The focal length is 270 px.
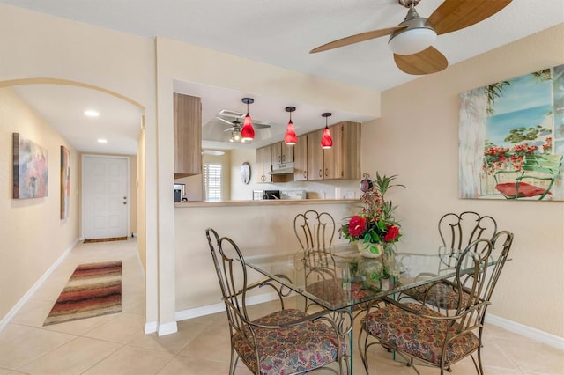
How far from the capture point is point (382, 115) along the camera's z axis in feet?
11.5

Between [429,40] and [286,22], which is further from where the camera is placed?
[286,22]

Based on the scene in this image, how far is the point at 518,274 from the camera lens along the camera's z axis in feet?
7.58

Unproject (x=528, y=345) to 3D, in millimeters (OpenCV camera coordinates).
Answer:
(1883, 1209, 2092)

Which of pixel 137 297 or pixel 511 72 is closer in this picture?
pixel 511 72

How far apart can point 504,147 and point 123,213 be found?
24.4 ft

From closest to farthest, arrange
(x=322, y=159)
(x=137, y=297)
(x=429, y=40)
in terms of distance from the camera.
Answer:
(x=429, y=40) → (x=137, y=297) → (x=322, y=159)

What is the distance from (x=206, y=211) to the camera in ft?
8.55

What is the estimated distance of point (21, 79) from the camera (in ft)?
6.01

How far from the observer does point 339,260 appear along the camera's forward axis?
6.65 feet

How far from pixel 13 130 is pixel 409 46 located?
3.54 metres

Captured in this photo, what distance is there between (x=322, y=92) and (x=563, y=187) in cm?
220

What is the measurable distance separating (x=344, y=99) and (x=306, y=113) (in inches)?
18.4

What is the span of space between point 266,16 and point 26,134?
9.70 ft

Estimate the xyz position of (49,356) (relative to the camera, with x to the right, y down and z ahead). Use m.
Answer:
(-1.66, 1.21, 1.96)

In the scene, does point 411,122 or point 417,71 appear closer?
point 417,71

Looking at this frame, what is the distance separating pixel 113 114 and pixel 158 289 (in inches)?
93.8

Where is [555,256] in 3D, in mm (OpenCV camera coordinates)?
(2107, 533, 2107)

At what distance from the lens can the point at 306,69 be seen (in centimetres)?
281

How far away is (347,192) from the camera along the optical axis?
13.3 ft

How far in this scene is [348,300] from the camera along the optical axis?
1.32m

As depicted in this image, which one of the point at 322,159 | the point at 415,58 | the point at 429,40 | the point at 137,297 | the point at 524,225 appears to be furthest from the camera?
the point at 322,159

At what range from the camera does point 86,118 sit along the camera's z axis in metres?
3.62
